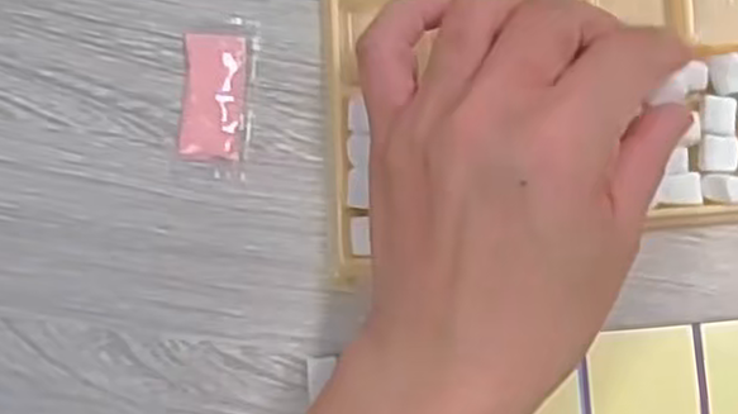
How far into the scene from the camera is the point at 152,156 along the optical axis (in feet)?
1.101

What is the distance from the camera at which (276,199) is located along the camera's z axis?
1.076 feet

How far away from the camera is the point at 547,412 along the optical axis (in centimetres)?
30.8

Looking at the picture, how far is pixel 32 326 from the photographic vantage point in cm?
33.8

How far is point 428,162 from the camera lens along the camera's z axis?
253mm

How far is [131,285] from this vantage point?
333 millimetres

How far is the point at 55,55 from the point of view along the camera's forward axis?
0.342m

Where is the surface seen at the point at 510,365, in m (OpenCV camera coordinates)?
(0.038, 0.042, 0.246)

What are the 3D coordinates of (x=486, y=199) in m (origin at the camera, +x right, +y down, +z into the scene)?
(0.031, -0.002, 0.239)

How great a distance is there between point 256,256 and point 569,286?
0.124 metres

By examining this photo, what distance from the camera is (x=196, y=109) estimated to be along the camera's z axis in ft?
1.095

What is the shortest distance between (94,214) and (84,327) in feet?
0.123

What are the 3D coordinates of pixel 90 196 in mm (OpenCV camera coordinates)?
(-91, -4, 337)

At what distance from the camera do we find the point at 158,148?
1.102 feet
